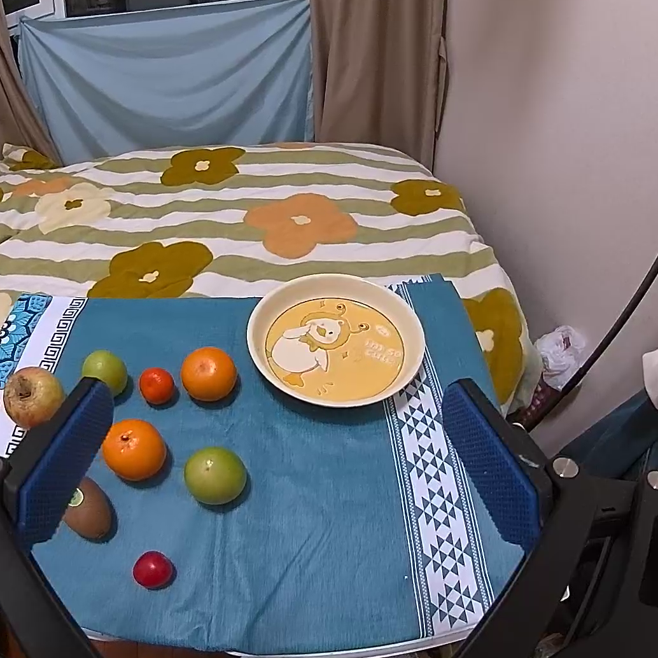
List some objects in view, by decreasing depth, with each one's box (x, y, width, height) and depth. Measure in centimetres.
1. yellow round tray: [247, 274, 178, 133], 45.5 cm
2. red tomato: [139, 367, 36, 38], 38.0 cm
3. orange fruit: [180, 347, 57, 55], 37.8 cm
4. orange fruit: [101, 419, 66, 62], 30.4 cm
5. light blue cloth: [34, 277, 487, 377], 28.6 cm
6. brown kiwi: [63, 478, 50, 62], 26.1 cm
7. red tomato: [132, 550, 42, 39], 23.5 cm

